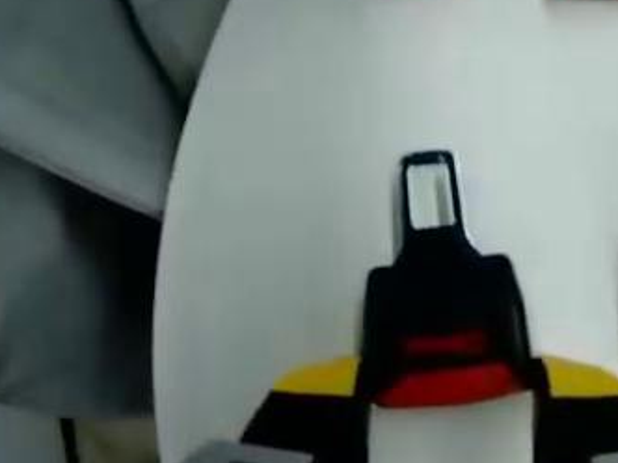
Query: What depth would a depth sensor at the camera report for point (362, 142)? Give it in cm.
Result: 16.3
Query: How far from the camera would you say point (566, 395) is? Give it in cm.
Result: 7.3
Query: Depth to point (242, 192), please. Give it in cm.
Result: 17.5
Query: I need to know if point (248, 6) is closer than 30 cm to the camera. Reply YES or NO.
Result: YES
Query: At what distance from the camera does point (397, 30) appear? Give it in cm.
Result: 17.8
